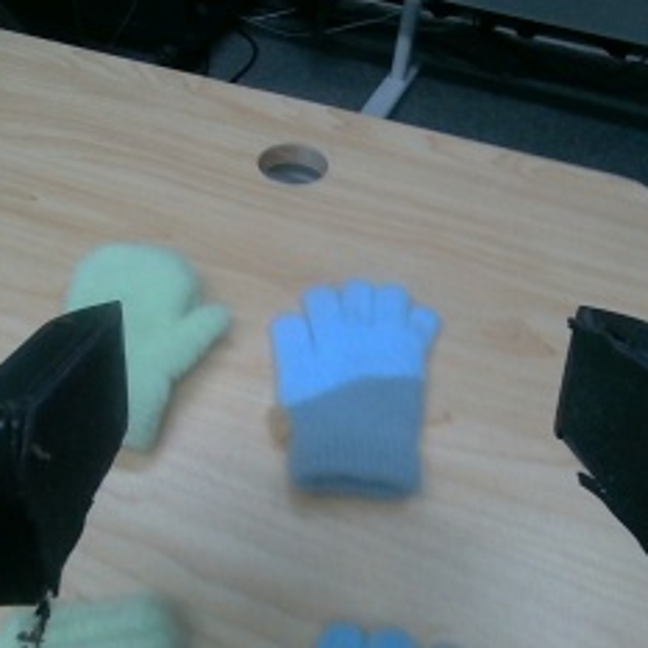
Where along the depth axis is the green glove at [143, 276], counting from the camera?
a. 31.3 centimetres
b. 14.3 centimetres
a.
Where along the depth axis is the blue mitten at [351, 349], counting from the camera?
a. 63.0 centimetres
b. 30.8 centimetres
b.
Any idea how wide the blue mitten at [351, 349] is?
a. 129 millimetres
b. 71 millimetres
b.
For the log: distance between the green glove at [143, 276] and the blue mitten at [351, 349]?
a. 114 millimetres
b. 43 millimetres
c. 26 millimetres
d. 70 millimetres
a.
